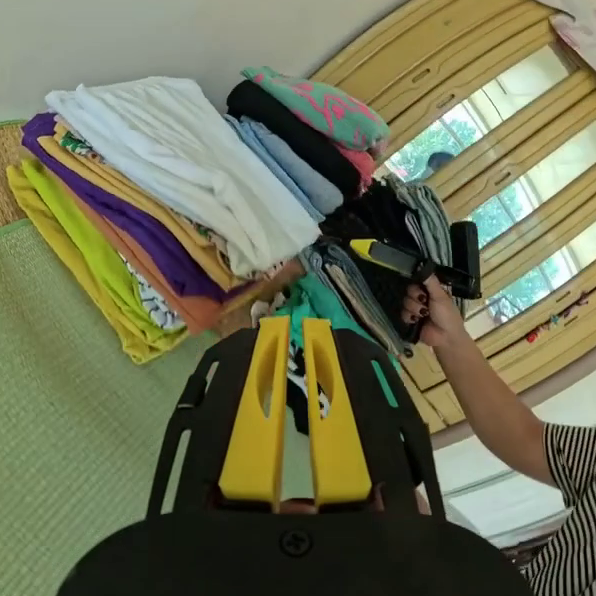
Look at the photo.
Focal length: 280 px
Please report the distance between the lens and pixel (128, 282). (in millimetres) 348mm
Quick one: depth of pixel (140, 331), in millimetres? 331mm
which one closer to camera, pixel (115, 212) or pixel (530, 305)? pixel (115, 212)
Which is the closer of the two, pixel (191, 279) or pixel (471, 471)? pixel (191, 279)
